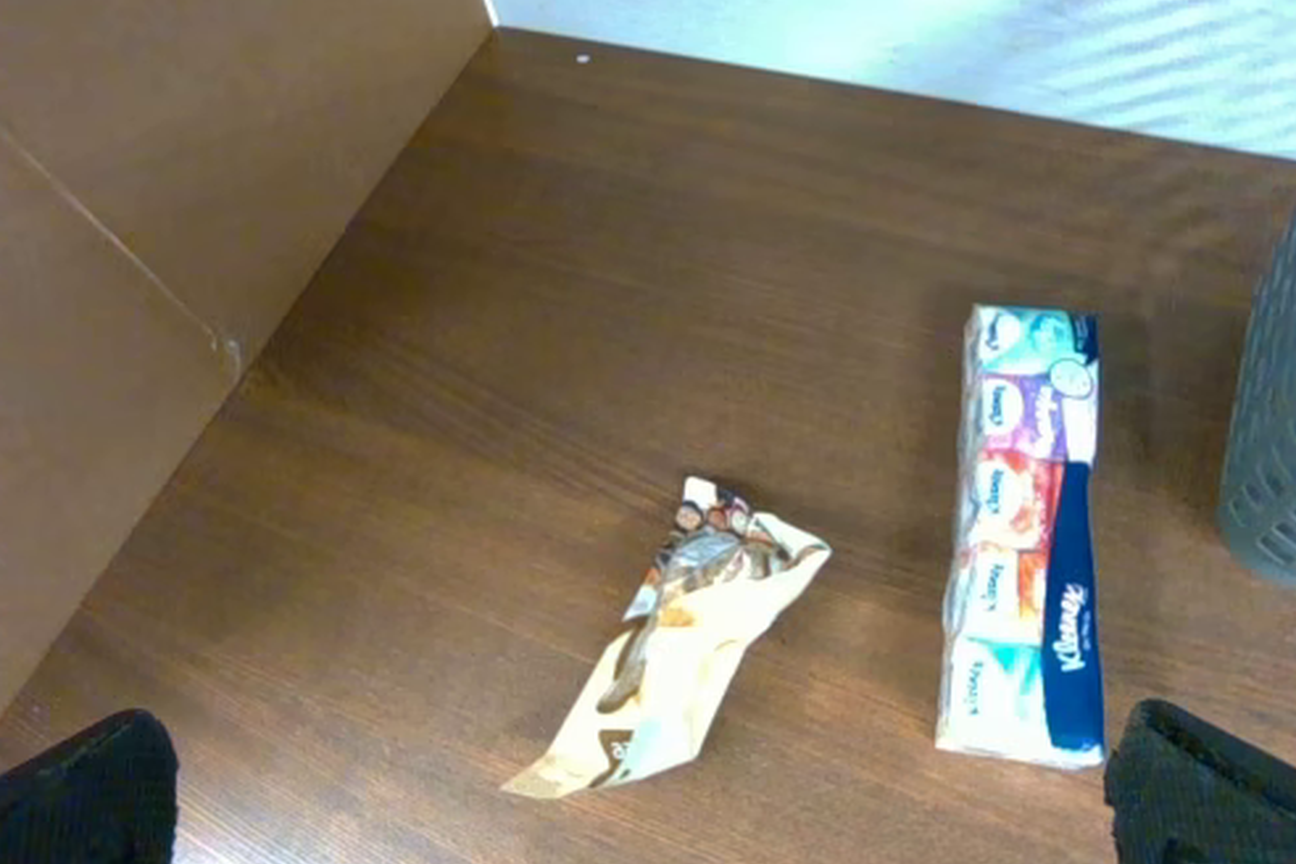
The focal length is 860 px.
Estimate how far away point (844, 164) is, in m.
0.680
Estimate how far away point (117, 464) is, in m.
0.585
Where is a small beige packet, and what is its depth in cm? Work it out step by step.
Location: (738, 562)
Edge pixels: (596, 786), (760, 513)
Size in pixels = √((760 − 596)² + (786 − 513)²) = 318 px
Real size ≈ 17.6 cm
Depth = focal length × real size / size in pixels = 860 × 17.6 / 318 = 47.6 cm
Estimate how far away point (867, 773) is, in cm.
47.4
